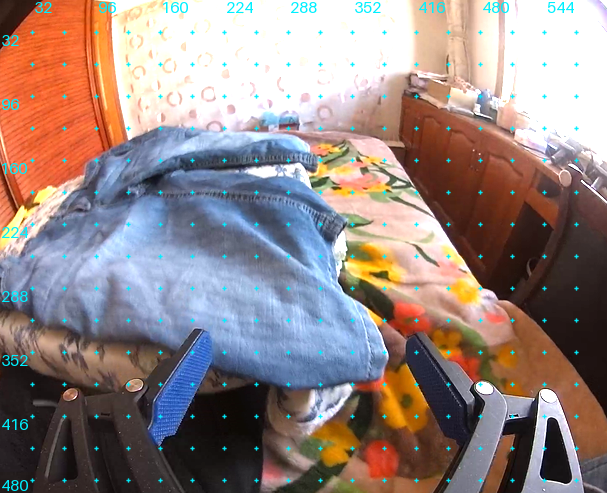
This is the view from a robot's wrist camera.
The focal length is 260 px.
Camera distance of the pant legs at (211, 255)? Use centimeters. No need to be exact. 20cm
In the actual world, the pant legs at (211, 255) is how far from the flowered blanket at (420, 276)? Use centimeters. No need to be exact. 47cm
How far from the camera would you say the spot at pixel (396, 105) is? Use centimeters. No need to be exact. 185cm
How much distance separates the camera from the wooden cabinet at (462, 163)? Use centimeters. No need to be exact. 118cm
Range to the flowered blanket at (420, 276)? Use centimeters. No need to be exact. 53cm
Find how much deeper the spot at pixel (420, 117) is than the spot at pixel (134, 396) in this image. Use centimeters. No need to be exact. 151cm
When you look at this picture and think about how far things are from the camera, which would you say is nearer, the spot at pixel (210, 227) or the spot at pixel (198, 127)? the spot at pixel (210, 227)
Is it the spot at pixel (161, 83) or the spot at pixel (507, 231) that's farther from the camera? the spot at pixel (161, 83)
